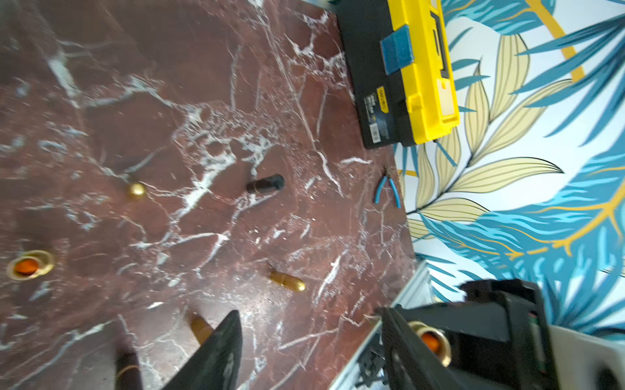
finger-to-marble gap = 31.6 centimeters
